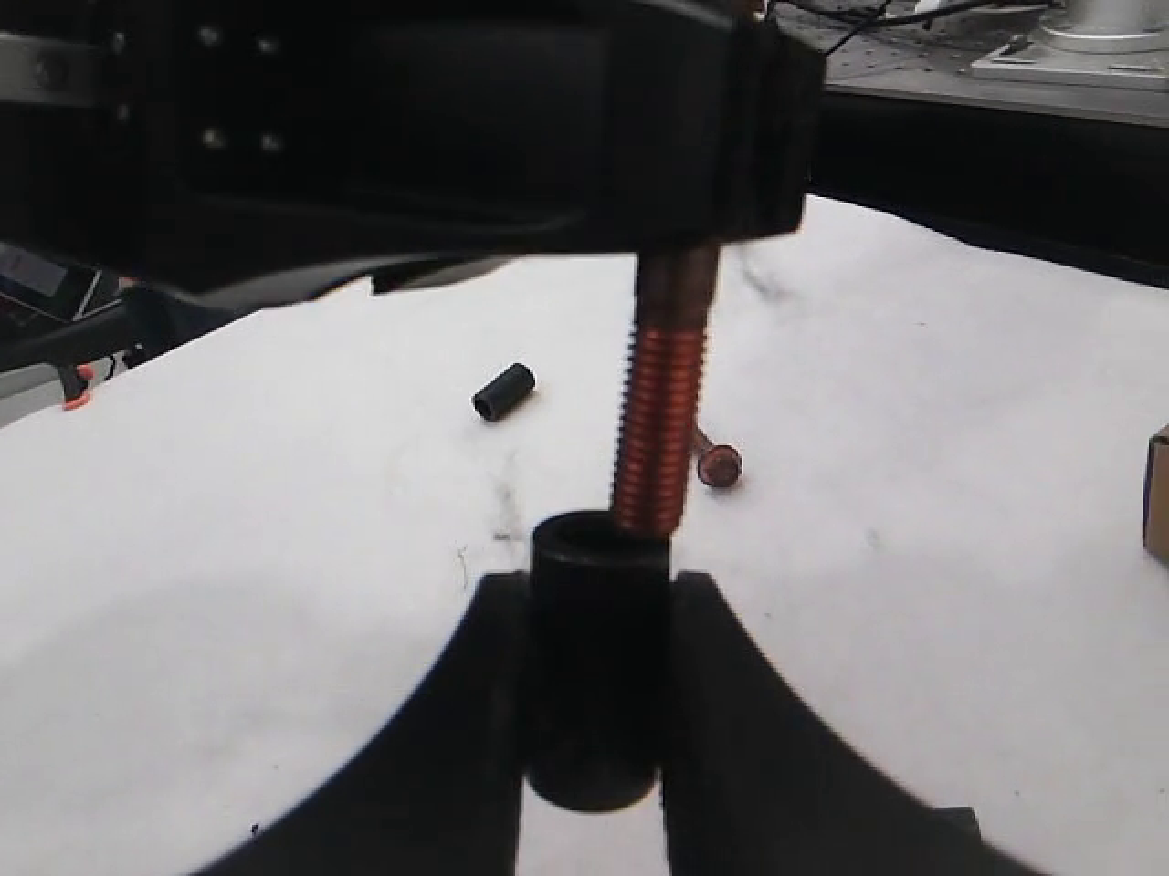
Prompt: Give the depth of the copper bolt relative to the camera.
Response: approximately 4.2 inches

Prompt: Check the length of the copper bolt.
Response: approximately 1.4 inches

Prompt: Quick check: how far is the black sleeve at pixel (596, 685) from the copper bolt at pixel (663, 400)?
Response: approximately 1.4 inches

